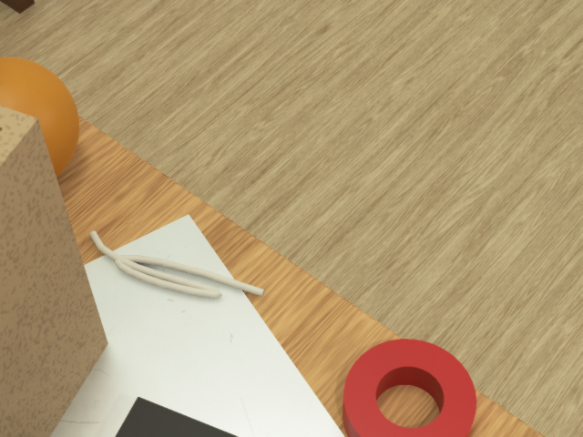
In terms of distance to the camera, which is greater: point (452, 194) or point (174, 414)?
point (452, 194)
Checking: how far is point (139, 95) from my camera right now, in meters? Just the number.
1.82
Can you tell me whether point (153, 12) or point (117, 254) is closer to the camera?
point (117, 254)
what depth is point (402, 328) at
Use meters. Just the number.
1.53
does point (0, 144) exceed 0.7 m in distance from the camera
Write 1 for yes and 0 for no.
0
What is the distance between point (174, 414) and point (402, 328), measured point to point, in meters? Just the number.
1.12
